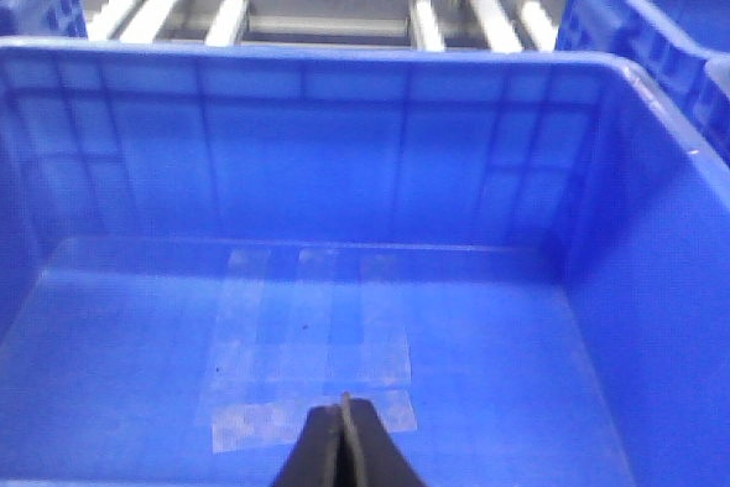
side shift to align with the blue crate at pixel column 198, row 242 (cm; count right as positive) = -11
forward TCP travel left to the blue crate at pixel column 198, row 242 (cm) = 38
